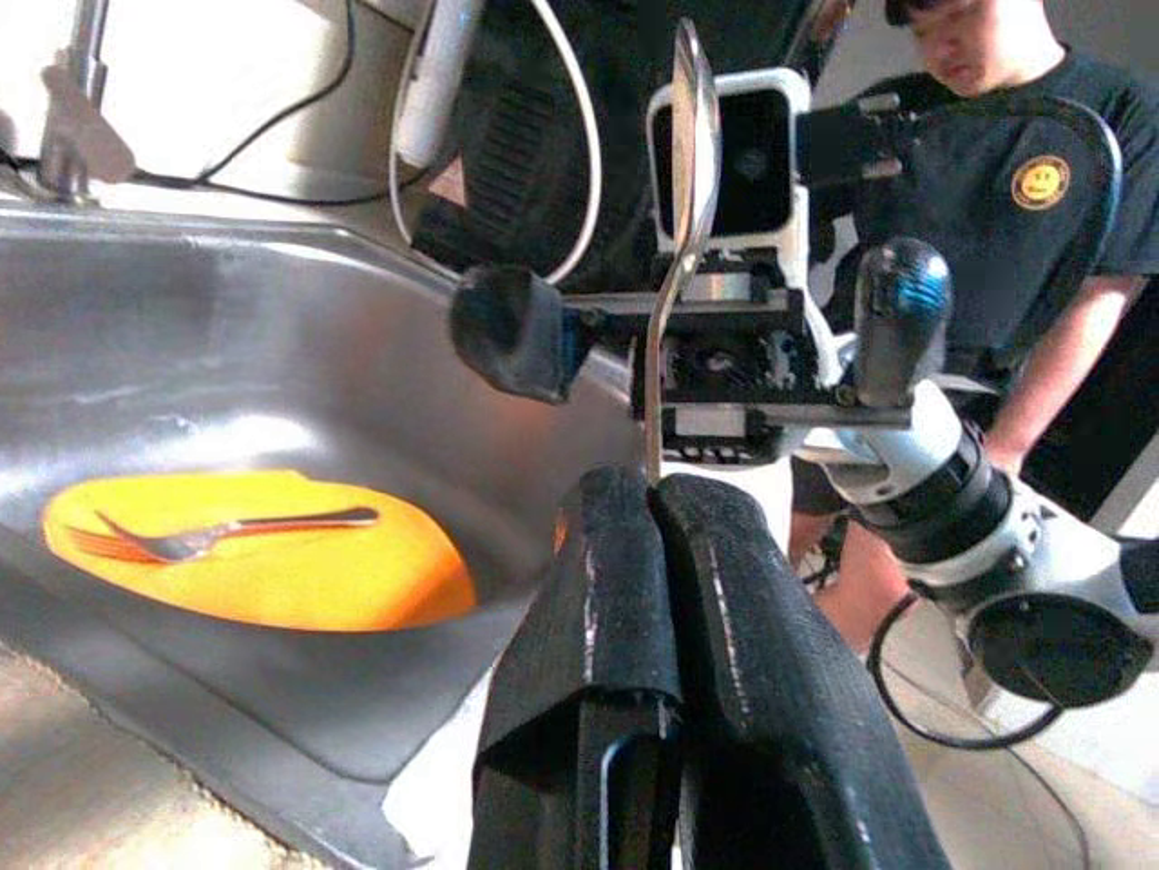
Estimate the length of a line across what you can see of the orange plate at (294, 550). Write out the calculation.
True span ≈ 23.9 cm
Edges: (43, 527), (465, 566)
Span in pixels = √((465 - 43)² + (566 - 527)²) = 424 px
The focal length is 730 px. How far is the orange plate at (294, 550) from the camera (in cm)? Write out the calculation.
Distance = focal length · true span / span in pixels = 730 · 23.9 / 424 = 41.1 cm
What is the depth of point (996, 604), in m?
0.317
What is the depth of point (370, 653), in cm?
21.9
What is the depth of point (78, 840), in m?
0.139
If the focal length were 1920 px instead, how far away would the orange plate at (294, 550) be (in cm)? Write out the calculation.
Distance = focal length · true span / span in pixels = 1920 · 23.9 / 424 = 108.2 cm
